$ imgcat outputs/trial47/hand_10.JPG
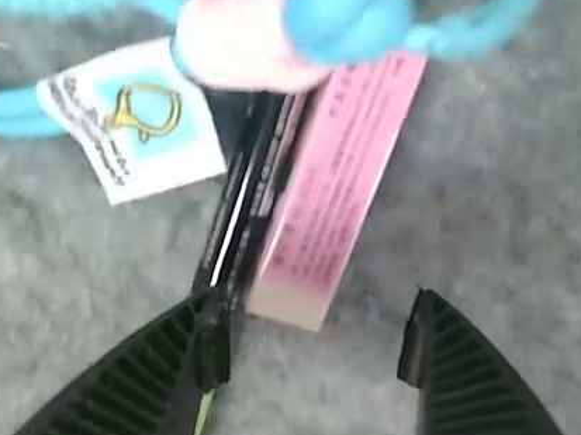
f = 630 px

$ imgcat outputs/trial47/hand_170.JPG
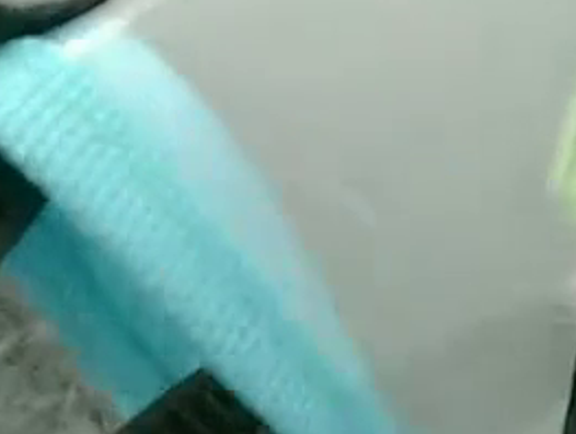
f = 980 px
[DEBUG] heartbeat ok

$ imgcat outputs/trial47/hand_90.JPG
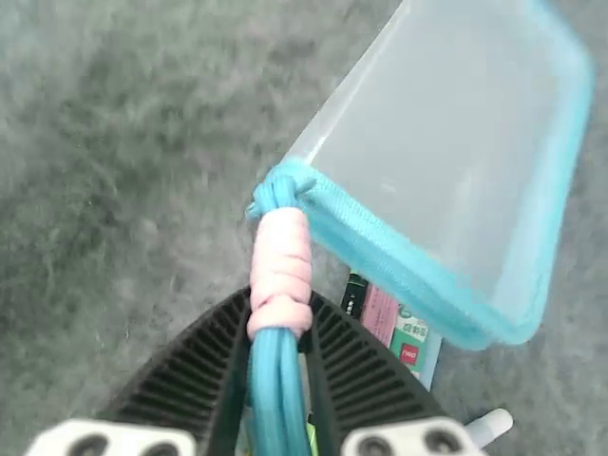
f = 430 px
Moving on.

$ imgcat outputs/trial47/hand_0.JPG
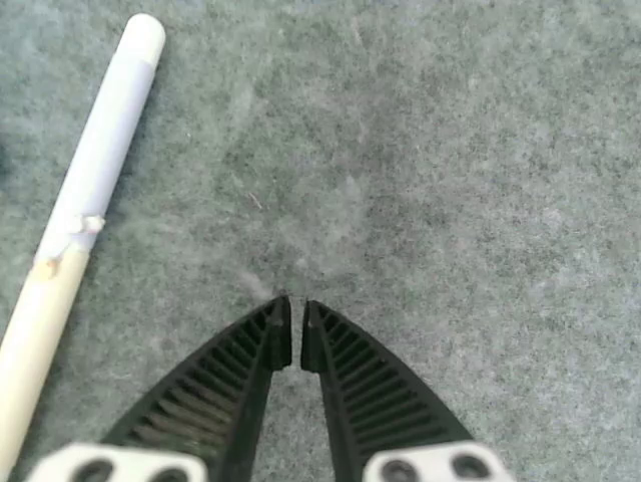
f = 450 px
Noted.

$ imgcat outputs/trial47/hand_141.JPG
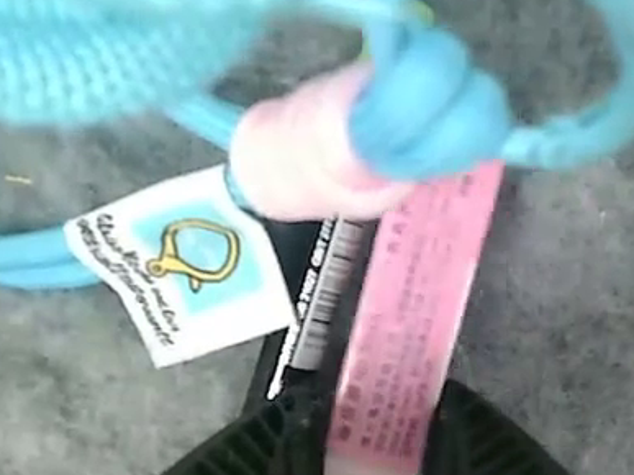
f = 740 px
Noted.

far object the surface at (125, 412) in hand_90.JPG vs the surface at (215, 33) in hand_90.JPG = The surface at (215, 33) in hand_90.JPG
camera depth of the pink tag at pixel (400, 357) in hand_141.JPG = 11.3 cm
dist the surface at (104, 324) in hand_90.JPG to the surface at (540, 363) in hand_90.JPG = 23.2 cm
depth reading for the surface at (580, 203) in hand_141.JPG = 12.4 cm
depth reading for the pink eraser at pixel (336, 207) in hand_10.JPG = 12.1 cm
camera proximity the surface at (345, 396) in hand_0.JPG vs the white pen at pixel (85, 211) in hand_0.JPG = The surface at (345, 396) in hand_0.JPG
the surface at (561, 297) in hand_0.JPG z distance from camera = 17.6 cm
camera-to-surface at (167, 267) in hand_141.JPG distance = 12.2 cm
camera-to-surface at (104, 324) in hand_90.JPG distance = 20.0 cm
